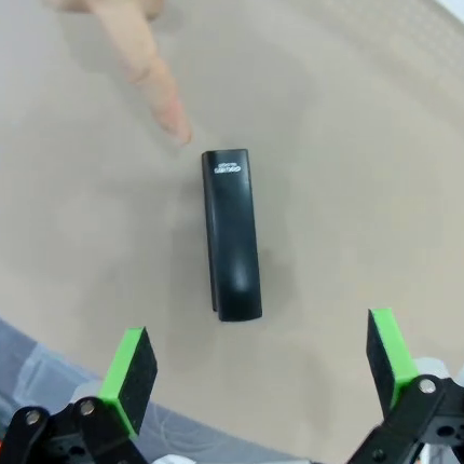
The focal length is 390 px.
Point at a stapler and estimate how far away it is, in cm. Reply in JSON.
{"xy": [233, 236], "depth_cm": 24.6}
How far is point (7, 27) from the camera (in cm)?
26.6
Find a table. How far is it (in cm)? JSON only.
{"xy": [392, 169], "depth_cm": 29.7}
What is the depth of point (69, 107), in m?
0.277
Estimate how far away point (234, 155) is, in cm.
25.0
